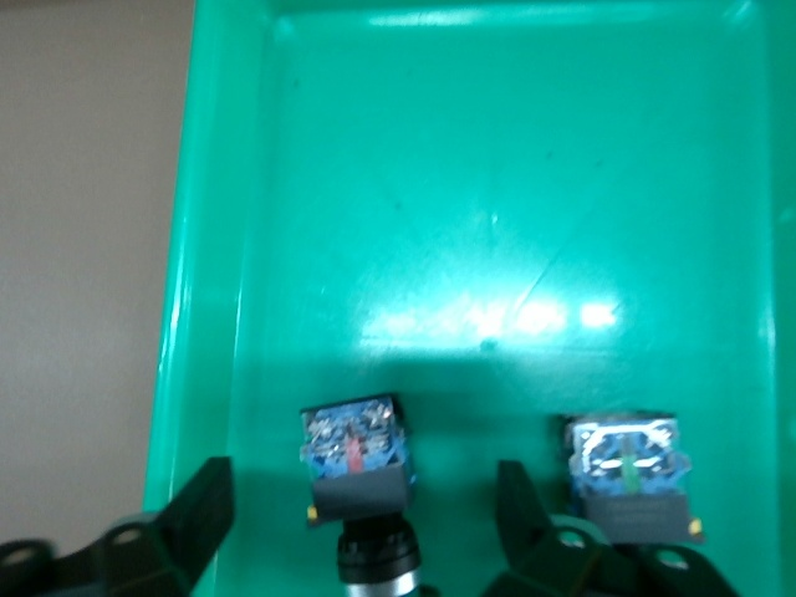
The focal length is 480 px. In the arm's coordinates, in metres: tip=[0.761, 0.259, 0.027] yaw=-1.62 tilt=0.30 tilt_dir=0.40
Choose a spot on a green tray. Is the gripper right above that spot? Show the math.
Green tray: pixel (510, 217)
Spot straight below the gripper: (369, 475)
Offset right in the picture ≈ 0.054 m
Offset up in the picture ≈ 0.097 m
Picture right, in the arm's axes = (cos(yaw), sin(yaw)) = (cos(-1.62), sin(-1.62)) = (-0.049, -0.999)
Picture up, in the arm's axes = (-sin(yaw), cos(yaw)) = (0.999, -0.049)
Move = offset right * picture right + offset up * picture up = 0.054 * (-0.049, -0.999) + 0.097 * (0.999, -0.049) = (0.094, -0.059) m
Target = tip + move = (0.761, 0.259) + (0.094, -0.059) = (0.855, 0.200) m
Distance to move = sqrt(0.094^2 + (-0.059)^2) = 0.111 m
Lined up (within 0.02 m)? 0.111 >= 0.02, so no
